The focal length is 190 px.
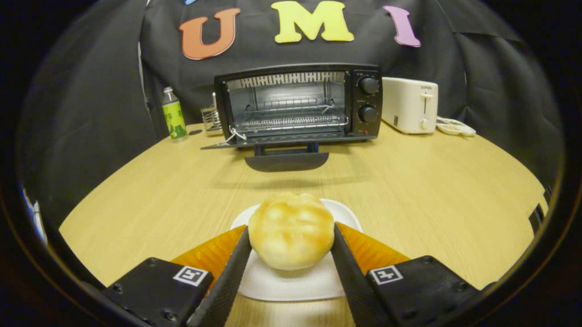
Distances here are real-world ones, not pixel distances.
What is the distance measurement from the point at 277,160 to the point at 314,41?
2.315 feet

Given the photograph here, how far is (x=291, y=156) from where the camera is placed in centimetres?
25.1

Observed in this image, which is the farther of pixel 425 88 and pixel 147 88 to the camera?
pixel 147 88

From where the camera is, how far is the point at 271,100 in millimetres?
520

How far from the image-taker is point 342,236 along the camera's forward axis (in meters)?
0.120

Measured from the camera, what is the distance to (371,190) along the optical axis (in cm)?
24.7

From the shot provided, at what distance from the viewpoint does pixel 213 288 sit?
0.062m

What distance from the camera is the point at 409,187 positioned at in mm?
240

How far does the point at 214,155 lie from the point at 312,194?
0.278 m

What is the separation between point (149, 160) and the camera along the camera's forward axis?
448 millimetres

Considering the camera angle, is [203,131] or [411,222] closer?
[411,222]

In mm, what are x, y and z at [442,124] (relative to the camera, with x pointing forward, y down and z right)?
(440, -142, 492)

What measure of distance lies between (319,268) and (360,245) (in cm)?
6.4

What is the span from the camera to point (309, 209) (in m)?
0.130

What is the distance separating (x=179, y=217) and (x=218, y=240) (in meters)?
0.159

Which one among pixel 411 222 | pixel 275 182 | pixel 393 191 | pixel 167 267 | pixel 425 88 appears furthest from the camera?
pixel 425 88

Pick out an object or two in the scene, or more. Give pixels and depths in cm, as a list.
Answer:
- open toaster oven (297, 104): 52.8 cm

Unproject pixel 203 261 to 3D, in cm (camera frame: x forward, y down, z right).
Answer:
(8.5, 6.5, -5.0)
